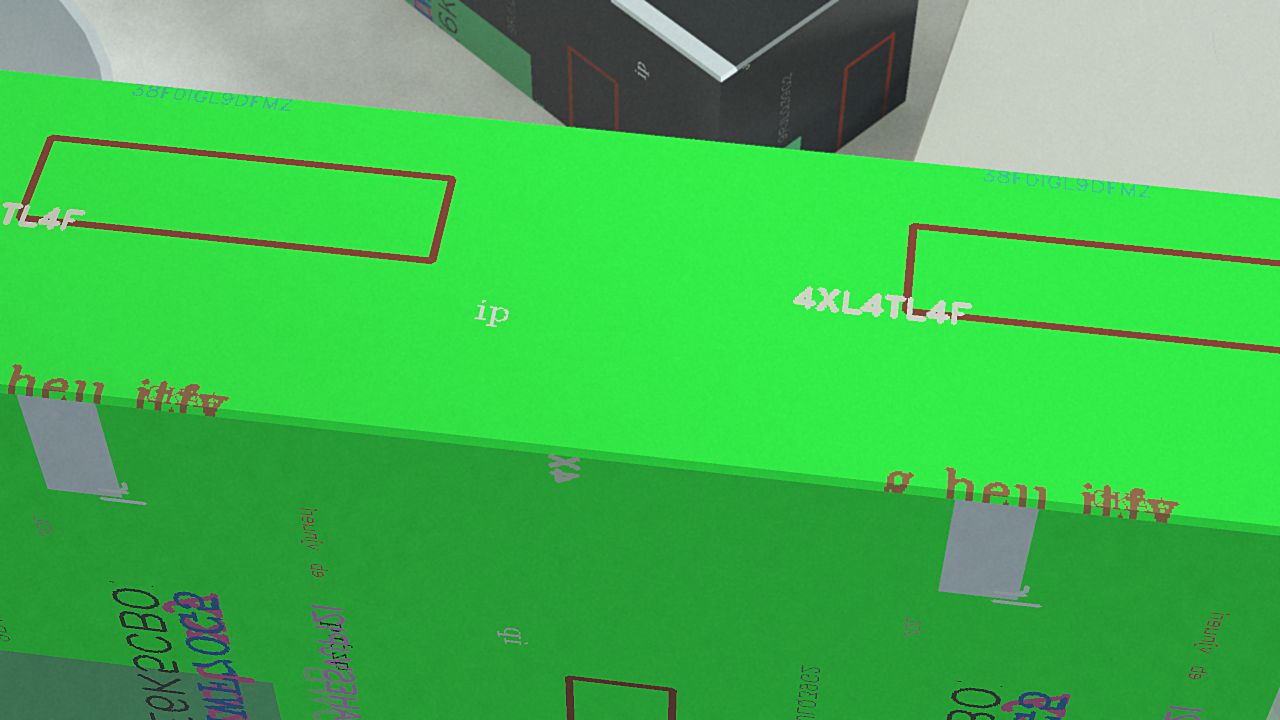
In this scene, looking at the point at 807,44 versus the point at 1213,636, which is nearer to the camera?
the point at 1213,636

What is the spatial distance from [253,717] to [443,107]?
14.43 inches

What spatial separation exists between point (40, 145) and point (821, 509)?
0.387ft

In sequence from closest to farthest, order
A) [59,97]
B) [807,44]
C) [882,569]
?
[882,569]
[59,97]
[807,44]

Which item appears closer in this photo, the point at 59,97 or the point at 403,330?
the point at 403,330

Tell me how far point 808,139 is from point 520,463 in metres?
0.388

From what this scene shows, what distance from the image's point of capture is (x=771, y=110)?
2.126 ft

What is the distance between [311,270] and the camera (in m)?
0.312

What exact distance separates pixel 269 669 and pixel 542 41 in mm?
359

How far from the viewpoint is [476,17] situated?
70.0 cm

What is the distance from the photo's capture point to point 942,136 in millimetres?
660

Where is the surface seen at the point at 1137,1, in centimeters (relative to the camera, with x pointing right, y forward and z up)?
(14.4, 69.3, 10.4)

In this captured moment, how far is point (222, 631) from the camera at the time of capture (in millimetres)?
340

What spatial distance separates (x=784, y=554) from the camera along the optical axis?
305 millimetres

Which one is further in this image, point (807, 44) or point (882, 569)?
point (807, 44)

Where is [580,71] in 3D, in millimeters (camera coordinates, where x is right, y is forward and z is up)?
(-17, 672, 81)

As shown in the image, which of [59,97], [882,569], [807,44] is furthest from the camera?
[807,44]

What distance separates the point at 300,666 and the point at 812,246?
9.7cm

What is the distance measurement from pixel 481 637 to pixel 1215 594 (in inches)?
3.92

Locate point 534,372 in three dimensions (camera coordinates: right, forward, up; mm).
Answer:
(-13, 302, -2)

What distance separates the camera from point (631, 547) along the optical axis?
309 millimetres

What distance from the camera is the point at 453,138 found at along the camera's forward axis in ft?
1.072

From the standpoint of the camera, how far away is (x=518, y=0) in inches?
26.60
